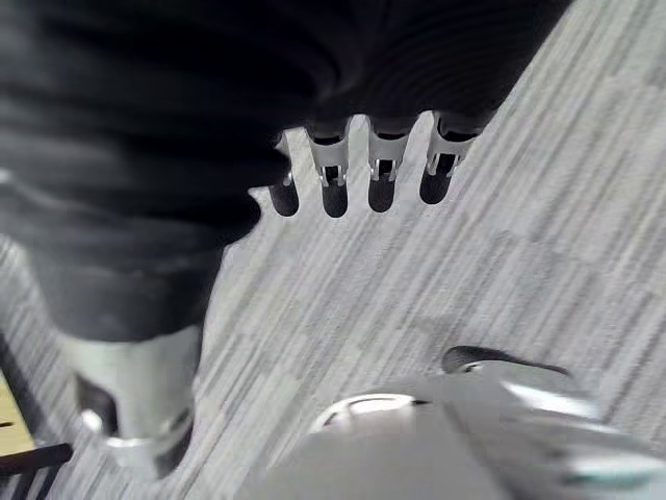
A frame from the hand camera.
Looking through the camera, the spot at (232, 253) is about 0.70 m away.
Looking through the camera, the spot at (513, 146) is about 0.58 m away.
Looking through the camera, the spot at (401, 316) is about 0.59 m away.
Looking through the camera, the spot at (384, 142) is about 0.14 m away.
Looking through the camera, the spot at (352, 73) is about 0.06 m away.
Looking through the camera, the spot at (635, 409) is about 0.49 m away.
